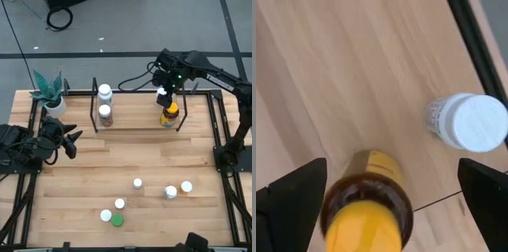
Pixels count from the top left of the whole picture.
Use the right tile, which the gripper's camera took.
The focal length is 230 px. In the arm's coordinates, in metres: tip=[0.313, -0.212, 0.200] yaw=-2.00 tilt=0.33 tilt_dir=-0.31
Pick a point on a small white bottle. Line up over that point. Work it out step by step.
Small white bottle: at (470, 123)
Spot straight below the gripper: (388, 140)
Error right in the picture ≈ 0.059 m
Error up in the picture ≈ 0.020 m
Picture right, in the arm's axes = (cos(yaw), sin(yaw)) = (cos(-2.00), sin(-2.00)) = (-0.416, -0.909)
Picture up, in the arm's axes = (-sin(yaw), cos(yaw)) = (0.909, -0.416)
Move = error right × picture right + error up × picture up = 0.059 × (-0.416, -0.909) + 0.020 × (0.909, -0.416) = (-0.006, -0.062) m
Target = tip + move = (0.313, -0.212) + (-0.006, -0.062) = (0.307, -0.274) m
Distance to move = √((-0.006)² + (-0.062)²) = 0.062 m
Lined up before the move (within 0.02 m)? 0.062 ≥ 0.02, so no
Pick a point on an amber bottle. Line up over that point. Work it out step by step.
Amber bottle: at (367, 209)
Spot straight below the gripper: (388, 140)
Error right in the picture ≈ -0.014 m
Error up in the picture ≈ -0.026 m
Picture right, in the arm's axes = (cos(yaw), sin(yaw)) = (cos(-2.00), sin(-2.00)) = (-0.416, -0.909)
Picture up, in the arm's axes = (-sin(yaw), cos(yaw)) = (0.909, -0.416)
Move = error right × picture right + error up × picture up = -0.014 × (-0.416, -0.909) + (-0.026) × (0.909, -0.416) = (-0.018, 0.024) m
Target = tip + move = (0.313, -0.212) + (-0.018, 0.024) = (0.295, -0.188) m
Distance to move = √((-0.018)² + 0.024²) = 0.030 m
Lined up before the move (within 0.02 m)? 0.030 ≥ 0.02, so no
